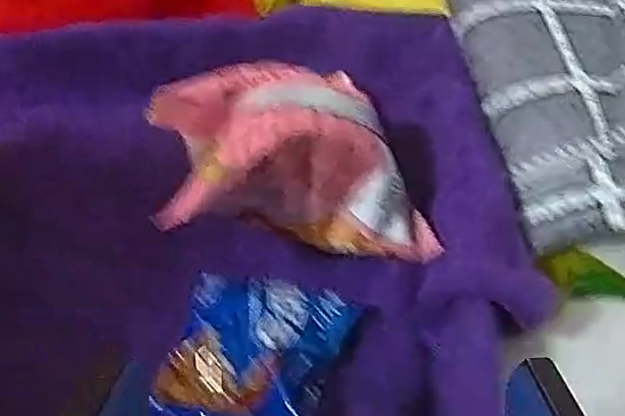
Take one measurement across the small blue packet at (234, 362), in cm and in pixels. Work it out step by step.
Actual size: about 4.4 cm
Opposite edges: (175, 347), (321, 386)
Size in pixels = sqrt((321 - 175)^2 + (386 - 347)^2) = 151 px
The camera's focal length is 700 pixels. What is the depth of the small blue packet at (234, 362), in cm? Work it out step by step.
Depth = focal length * actual size / size in pixels = 700 * 4.4 / 151 = 20.4 cm
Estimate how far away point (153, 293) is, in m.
0.230
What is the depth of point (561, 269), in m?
0.222
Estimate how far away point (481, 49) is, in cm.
24.7
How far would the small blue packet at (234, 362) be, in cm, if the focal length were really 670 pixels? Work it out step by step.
Depth = focal length * actual size / size in pixels = 670 * 4.4 / 151 = 19.5 cm
